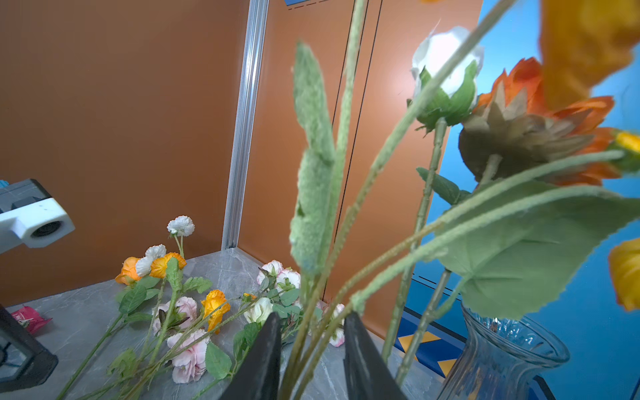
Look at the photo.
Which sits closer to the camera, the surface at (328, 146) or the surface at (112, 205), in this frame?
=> surface at (328, 146)
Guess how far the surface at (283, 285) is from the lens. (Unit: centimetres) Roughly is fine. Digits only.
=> 55
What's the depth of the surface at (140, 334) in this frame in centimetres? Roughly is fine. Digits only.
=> 41
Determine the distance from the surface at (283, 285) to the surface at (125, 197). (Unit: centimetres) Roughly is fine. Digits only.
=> 45
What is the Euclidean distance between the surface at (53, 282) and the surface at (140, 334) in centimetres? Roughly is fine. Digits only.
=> 28
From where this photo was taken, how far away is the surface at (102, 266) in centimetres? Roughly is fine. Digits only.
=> 56
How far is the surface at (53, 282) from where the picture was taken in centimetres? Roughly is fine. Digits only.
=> 50
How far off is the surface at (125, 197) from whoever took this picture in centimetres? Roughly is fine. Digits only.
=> 57
